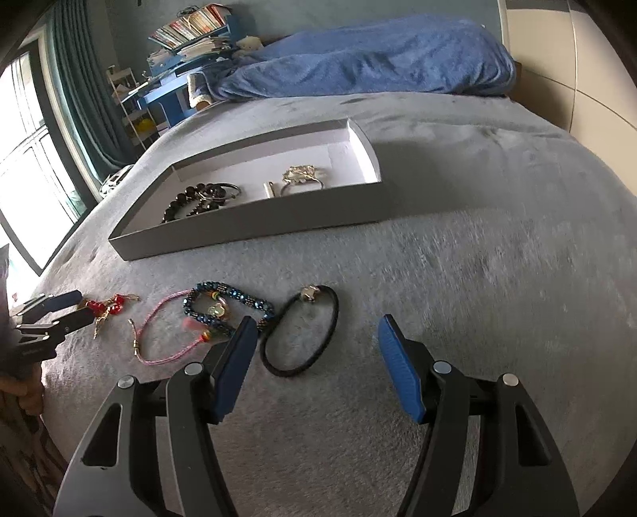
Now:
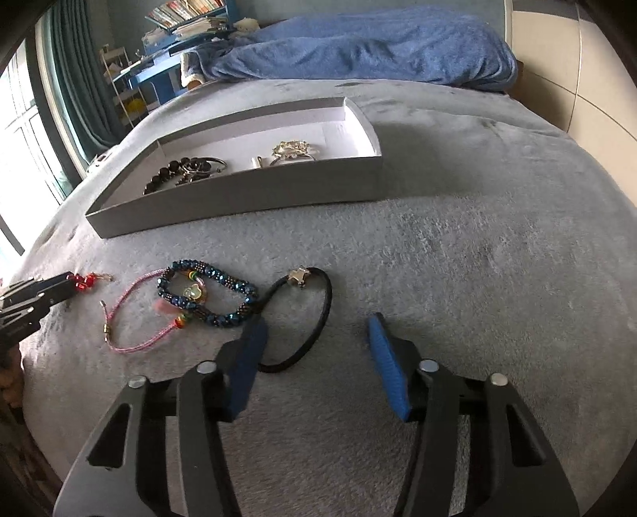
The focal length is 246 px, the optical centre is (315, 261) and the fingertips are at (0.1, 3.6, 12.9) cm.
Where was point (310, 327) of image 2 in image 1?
[319, 337]
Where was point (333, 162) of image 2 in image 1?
[339, 188]
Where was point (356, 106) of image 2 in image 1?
[359, 128]
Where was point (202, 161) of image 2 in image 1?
[216, 187]
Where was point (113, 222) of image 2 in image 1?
[136, 246]
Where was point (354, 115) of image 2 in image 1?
[357, 137]
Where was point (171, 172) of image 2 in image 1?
[188, 197]
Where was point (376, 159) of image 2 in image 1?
[377, 184]
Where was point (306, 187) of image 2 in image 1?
[315, 212]
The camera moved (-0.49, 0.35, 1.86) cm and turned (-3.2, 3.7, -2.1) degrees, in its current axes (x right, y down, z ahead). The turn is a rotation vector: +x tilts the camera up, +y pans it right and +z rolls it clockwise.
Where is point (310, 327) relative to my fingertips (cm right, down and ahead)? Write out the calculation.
Same point in image 1: (319, 337)
Lens distortion: small
With the camera's turn undone = (319, 337) rotated by (3.2, -3.7, 2.1) degrees = (301, 322)
Disparity in x = 301 − 310 = -9 px, too small to triangulate
Depth ≈ 11.8 cm
Right of the camera = (x − centre x) × depth ÷ focal length = (310 − 315) × 11.8 ÷ 246 = -0.2 cm
Down from the camera = (y − centre y) × depth ÷ focal length = (327 − 261) × 11.8 ÷ 246 = 3.2 cm
From the fingertips = (right, down, depth) − fingertips = (-0.2, 3.2, 11.8) − (0.1, 3.6, 12.9) = (-0.3, -0.4, -1.1) cm
Between the fingers? yes
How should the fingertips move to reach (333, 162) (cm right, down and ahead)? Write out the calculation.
Same point in image 1: (339, 188)
Lens distortion: too large to triangulate
Depth ≈ 15.1 cm
Right of the camera ≈ 1.2 cm
Down from the camera ≈ -6.5 cm
From the fingertips = (right, down, depth) − fingertips = (1.2, -6.5, 15.1) − (0.1, 3.6, 12.9) = (1.1, -10.1, 2.2) cm
Between the fingers? no
